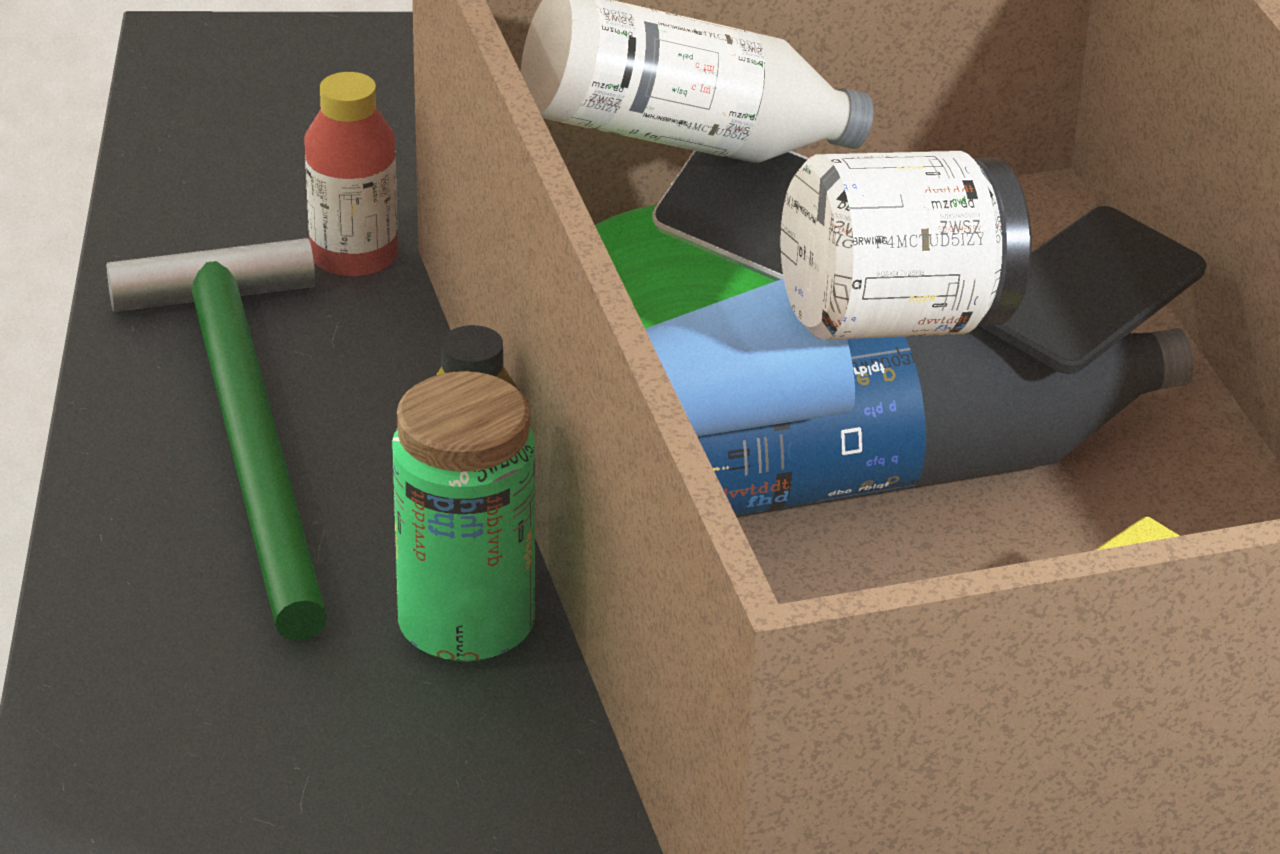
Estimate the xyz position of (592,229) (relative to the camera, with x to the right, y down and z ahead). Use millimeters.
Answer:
(-21, -88, 1484)

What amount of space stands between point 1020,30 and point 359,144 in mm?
379

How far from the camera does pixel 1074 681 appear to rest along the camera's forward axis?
4.370 feet

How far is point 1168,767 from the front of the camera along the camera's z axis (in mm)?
1378

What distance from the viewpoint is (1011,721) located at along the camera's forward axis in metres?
1.336

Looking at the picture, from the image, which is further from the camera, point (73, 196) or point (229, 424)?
point (73, 196)

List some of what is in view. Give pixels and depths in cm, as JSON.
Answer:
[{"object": "jar", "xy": [904, 244], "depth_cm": 149.0}, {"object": "bottle", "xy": [351, 179], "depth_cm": 179.8}]

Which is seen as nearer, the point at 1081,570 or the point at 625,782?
the point at 1081,570

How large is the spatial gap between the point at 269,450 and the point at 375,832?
0.844 feet

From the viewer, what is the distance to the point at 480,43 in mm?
1611

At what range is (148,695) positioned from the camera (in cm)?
155.9

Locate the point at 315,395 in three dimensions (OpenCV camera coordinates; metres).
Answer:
(-0.171, -0.017, 1.748)

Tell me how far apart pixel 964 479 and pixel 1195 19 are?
0.892 ft

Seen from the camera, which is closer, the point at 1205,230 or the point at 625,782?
the point at 625,782

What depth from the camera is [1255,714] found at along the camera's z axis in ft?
4.507

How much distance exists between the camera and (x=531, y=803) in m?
1.506

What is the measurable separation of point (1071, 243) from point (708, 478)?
0.425m

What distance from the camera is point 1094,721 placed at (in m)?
1.349
